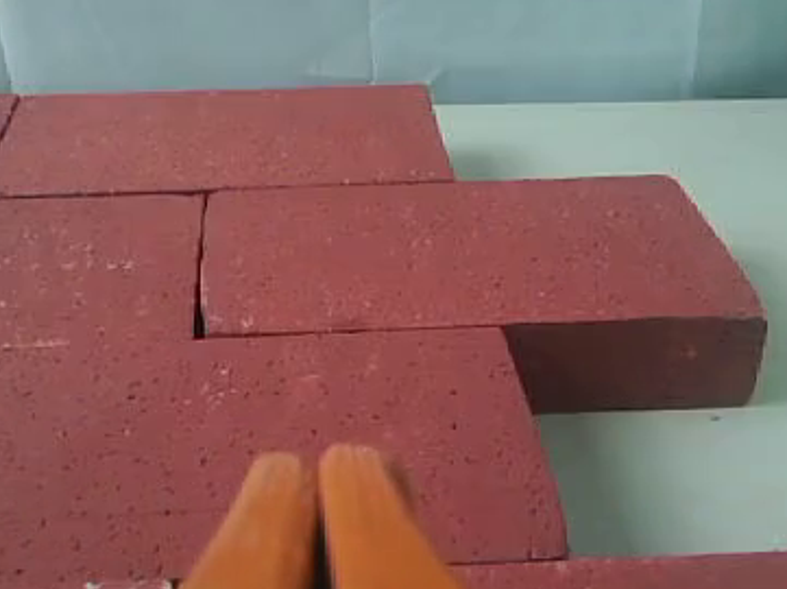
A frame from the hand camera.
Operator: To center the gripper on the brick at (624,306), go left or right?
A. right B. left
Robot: A
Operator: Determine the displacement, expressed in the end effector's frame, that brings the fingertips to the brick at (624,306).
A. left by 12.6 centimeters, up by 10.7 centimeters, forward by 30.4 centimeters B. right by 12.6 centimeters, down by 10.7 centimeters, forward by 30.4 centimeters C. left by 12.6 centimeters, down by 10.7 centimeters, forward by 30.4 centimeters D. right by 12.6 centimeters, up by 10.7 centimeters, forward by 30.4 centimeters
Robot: B
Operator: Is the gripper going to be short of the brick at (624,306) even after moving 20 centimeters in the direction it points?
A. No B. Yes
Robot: B
